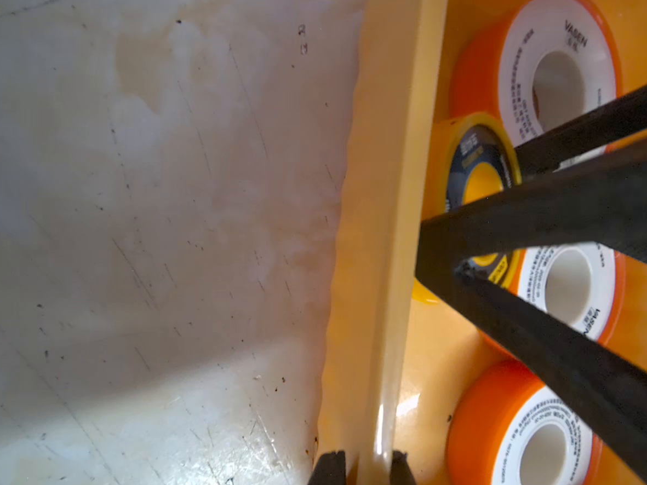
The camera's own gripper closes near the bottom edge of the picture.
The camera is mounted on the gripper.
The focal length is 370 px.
forward TCP travel left to the orange-white tape roll at pixel <522, 448>: 0.04 m.
the orange-white tape roll at pixel <522, 448> L-R distance from jaws: Right by 0.07 m.
